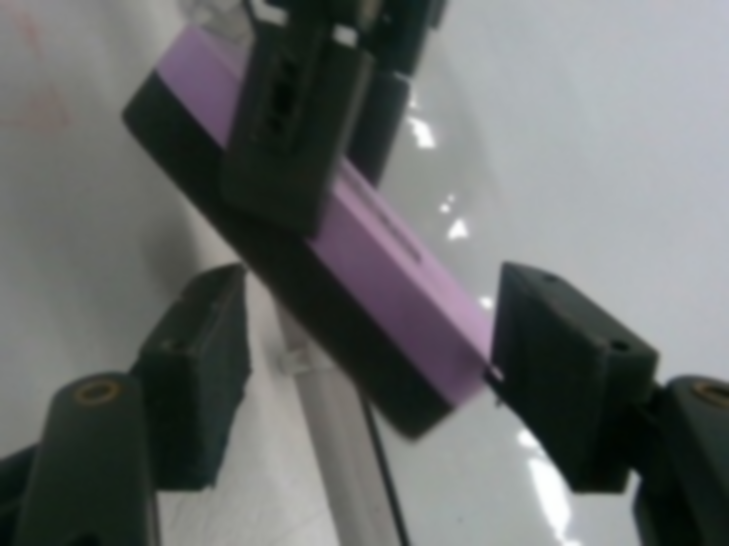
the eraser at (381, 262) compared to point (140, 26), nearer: the eraser at (381, 262)
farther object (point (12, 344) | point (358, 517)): point (358, 517)
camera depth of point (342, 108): 9 cm
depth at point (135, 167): 17 cm
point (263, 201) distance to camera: 10 cm
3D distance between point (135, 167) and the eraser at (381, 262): 11 cm
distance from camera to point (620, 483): 8 cm
